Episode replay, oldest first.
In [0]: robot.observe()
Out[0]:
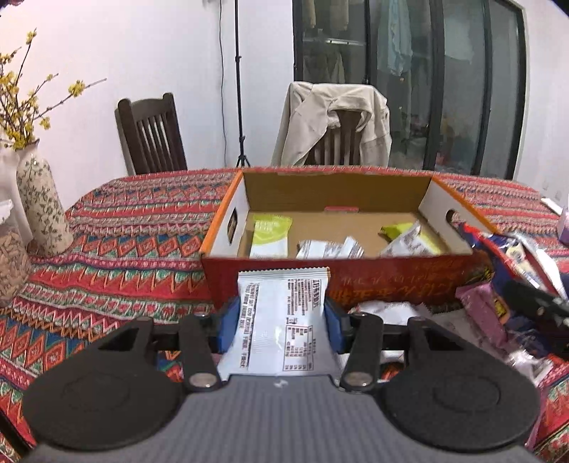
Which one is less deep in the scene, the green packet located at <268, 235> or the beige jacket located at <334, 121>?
The green packet
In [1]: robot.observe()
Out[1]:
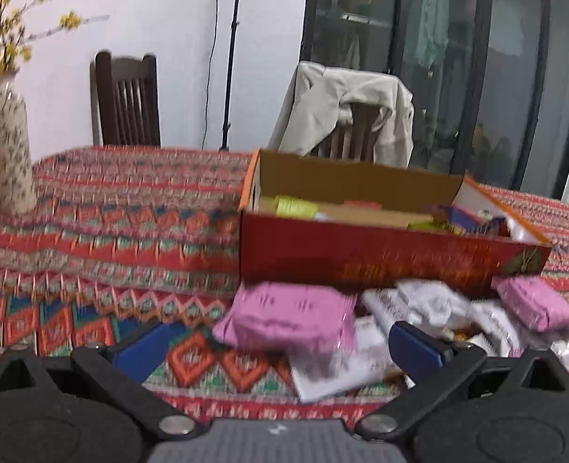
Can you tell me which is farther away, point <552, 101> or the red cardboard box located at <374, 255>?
Point <552, 101>
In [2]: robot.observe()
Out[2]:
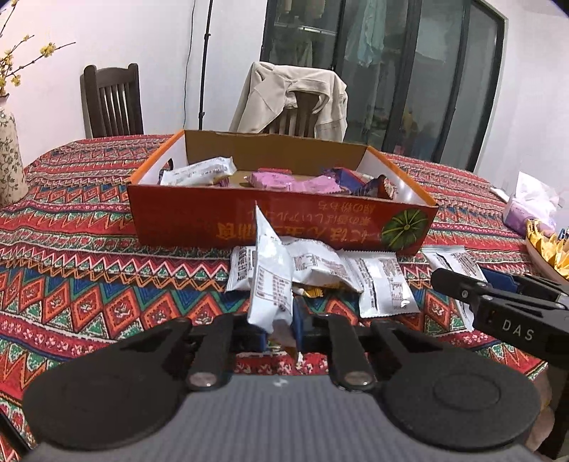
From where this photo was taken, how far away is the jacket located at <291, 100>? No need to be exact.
Approximately 1181 mm
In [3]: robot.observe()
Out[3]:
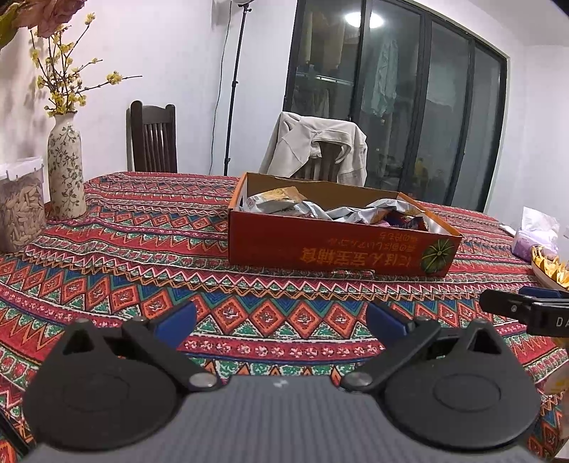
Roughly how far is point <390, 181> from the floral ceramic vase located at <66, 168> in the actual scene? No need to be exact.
Approximately 2483 mm
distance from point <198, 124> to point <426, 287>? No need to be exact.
Approximately 1569 mm
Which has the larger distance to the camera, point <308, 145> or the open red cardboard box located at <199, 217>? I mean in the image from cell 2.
Point <308, 145>
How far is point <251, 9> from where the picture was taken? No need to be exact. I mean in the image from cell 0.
Approximately 1276 mm
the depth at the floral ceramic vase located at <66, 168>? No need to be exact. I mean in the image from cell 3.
Approximately 332 mm
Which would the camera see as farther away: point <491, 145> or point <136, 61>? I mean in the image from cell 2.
Point <491, 145>
